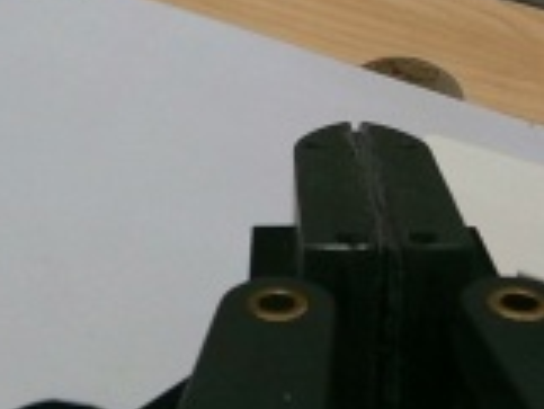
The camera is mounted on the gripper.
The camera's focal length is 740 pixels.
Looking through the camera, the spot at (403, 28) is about 33.4 cm away.
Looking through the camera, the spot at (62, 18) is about 30.9 cm away.
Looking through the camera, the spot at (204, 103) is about 27.5 cm away.
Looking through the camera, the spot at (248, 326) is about 6.8 cm away.
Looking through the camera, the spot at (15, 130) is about 26.8 cm away.
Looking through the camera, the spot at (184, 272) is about 22.9 cm away.
